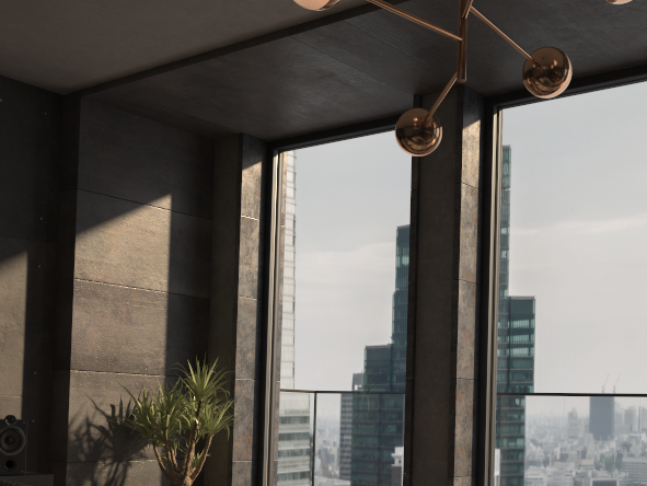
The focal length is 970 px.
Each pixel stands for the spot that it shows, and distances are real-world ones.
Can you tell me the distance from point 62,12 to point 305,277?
8.34 ft

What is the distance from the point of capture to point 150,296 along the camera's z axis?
693 cm

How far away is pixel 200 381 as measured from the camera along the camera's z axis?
6.38 m

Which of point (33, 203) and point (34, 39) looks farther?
point (33, 203)

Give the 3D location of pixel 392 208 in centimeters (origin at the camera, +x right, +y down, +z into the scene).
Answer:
(47, -23, 669)

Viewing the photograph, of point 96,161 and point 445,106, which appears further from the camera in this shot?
point 96,161

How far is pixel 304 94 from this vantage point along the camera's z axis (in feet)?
21.1

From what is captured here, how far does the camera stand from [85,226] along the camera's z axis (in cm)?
659

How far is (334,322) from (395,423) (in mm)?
900

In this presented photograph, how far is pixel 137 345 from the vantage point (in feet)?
22.3

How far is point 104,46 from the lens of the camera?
232 inches

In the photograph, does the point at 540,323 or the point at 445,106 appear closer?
the point at 540,323

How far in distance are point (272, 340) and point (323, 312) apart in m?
0.53

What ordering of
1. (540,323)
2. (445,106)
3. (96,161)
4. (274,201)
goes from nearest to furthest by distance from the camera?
(540,323), (445,106), (96,161), (274,201)

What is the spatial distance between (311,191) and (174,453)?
214 cm

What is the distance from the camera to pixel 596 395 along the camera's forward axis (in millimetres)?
5486

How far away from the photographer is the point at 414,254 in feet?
20.1

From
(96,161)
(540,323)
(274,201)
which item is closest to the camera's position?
(540,323)

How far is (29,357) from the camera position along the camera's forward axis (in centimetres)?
637

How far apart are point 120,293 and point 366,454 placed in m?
2.01

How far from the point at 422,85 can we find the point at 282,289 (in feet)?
6.35

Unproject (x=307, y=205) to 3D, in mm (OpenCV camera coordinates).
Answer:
(-117, -269, 7217)

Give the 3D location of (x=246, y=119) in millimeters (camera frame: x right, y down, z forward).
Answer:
(-531, -848, 7011)
